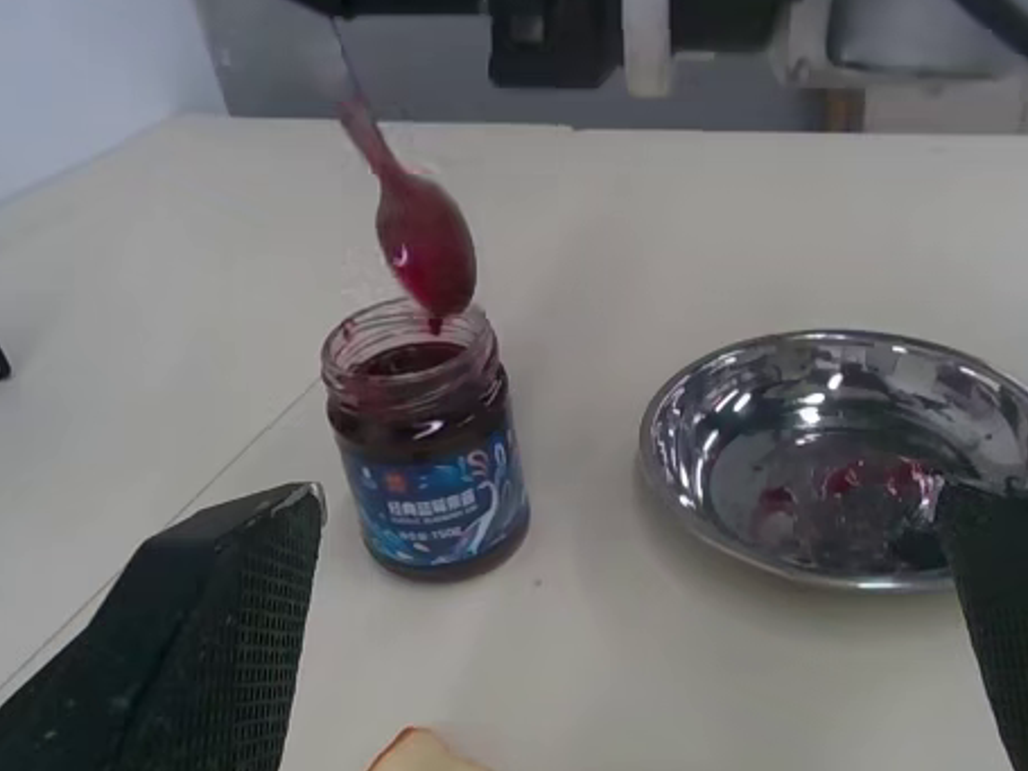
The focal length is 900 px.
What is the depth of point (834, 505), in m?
0.305
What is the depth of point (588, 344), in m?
0.405
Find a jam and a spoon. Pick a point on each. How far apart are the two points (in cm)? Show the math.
Jam: pixel (421, 439), depth ≈ 26.2 cm
Spoon: pixel (403, 209), depth ≈ 24.8 cm
Difference in the image plane ≈ 6.4 cm
Depth difference = 26.2 - 24.8 = 1.4 cm
Straight-line distance = √(difference in the image plane² + depth difference²) = √(6.4² + 1.4²) = 6.6 cm
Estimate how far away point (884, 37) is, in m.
0.185
